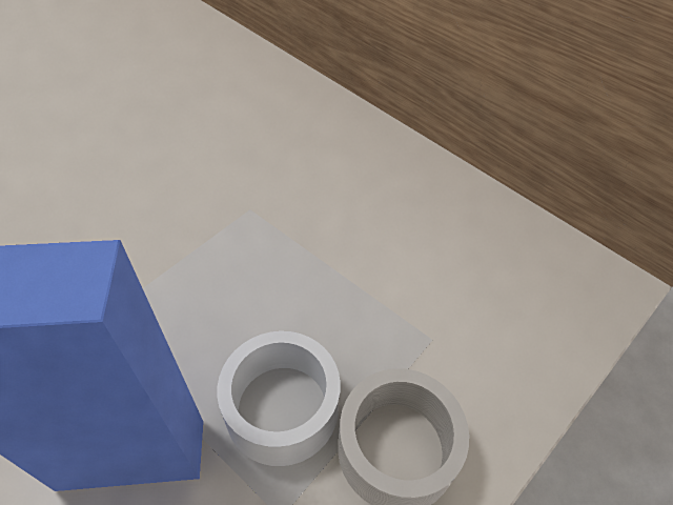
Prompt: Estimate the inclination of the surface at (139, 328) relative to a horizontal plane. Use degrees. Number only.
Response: 90

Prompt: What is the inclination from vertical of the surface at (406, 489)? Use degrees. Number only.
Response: 90

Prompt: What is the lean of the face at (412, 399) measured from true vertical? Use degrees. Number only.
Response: 0

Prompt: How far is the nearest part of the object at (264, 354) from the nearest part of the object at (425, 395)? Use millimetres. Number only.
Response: 5

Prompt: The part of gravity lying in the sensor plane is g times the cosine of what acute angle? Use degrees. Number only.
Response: 51

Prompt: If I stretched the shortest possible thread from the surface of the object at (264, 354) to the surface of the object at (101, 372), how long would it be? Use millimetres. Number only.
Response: 18

